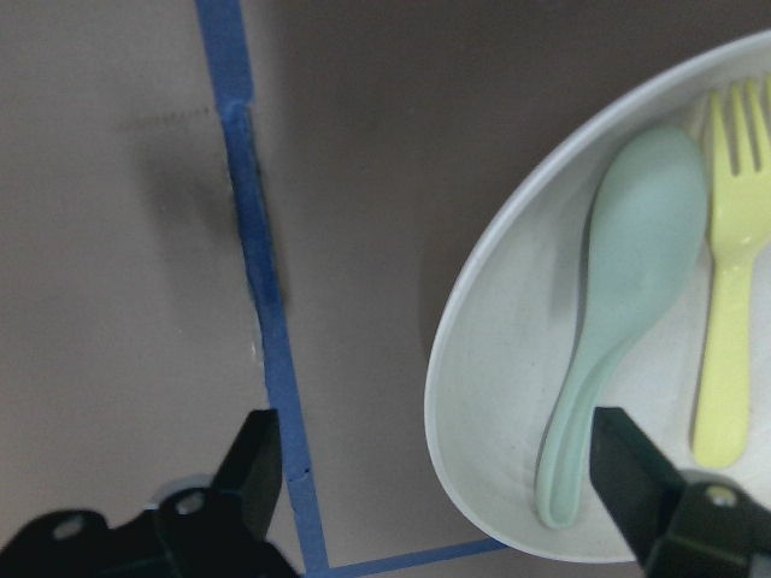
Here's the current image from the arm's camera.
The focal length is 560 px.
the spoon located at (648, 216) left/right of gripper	right
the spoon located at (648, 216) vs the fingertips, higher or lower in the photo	higher
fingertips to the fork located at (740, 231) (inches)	4.2
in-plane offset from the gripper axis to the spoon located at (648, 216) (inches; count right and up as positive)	(+2.3, +2.3)
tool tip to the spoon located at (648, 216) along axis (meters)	0.013
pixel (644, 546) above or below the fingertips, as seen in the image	below
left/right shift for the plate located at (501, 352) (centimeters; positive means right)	+2.5
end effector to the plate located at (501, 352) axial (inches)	1.6
